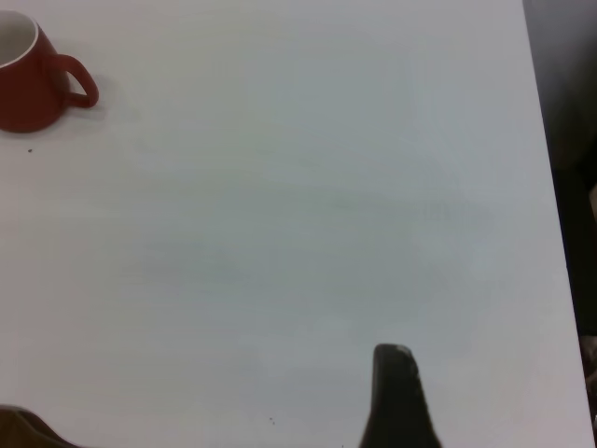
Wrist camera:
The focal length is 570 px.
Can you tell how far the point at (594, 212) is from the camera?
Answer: 672 mm
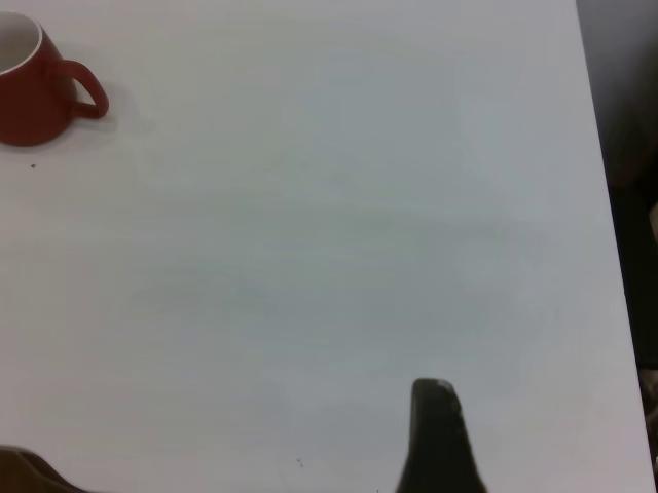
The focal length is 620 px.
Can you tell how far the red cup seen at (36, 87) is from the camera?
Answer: 526 mm
